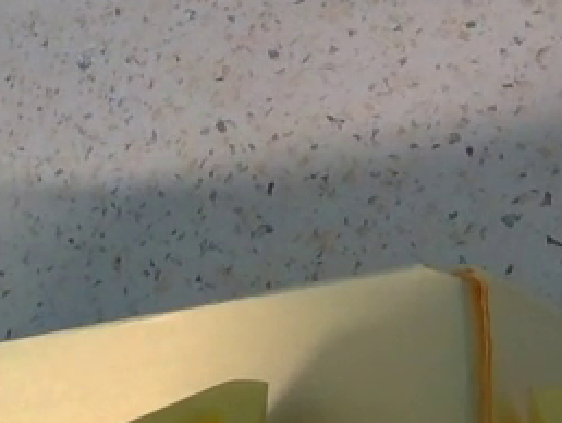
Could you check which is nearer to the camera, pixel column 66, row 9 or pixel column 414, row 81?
pixel column 414, row 81

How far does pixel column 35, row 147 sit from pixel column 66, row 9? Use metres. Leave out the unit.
0.053

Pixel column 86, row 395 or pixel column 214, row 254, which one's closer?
pixel column 86, row 395

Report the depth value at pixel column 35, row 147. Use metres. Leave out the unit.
0.305

